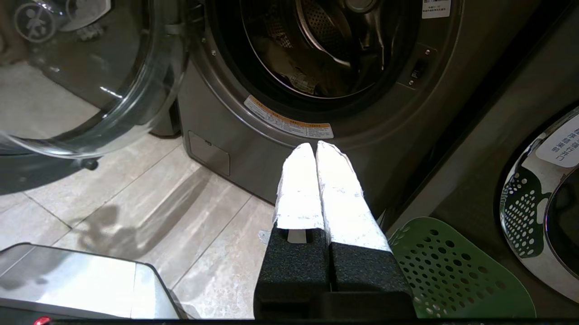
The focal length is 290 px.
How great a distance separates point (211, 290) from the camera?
2.497 ft

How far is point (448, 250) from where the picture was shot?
0.637m

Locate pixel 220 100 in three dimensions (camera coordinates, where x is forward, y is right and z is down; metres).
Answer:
(0.740, -0.174, -0.153)

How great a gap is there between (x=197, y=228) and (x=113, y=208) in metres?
0.257

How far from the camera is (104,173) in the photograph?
0.938 meters

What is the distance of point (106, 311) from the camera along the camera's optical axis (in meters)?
0.474

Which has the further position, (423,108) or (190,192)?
(190,192)

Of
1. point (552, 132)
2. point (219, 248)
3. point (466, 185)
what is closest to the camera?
point (552, 132)

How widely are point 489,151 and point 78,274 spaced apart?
73.4 centimetres

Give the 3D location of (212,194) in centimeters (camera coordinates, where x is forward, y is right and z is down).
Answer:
(95.0, -25.0, 10.6)

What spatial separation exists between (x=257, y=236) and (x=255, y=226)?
3.2 centimetres

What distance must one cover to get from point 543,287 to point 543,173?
0.275 meters

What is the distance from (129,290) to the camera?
1.643 feet

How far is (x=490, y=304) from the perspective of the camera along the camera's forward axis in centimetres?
60.8

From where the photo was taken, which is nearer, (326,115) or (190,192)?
(326,115)

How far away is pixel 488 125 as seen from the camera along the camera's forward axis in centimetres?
48.0

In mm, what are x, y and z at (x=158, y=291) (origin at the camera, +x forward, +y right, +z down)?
(510, -229, 227)

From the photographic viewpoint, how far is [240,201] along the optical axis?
3.112 ft

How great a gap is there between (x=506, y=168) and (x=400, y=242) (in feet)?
0.933

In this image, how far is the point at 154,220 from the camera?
0.863 meters

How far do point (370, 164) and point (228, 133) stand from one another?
0.391 metres

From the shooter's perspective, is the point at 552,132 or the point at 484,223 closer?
the point at 552,132

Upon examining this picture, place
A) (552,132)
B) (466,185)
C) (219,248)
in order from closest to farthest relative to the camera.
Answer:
(552,132)
(466,185)
(219,248)
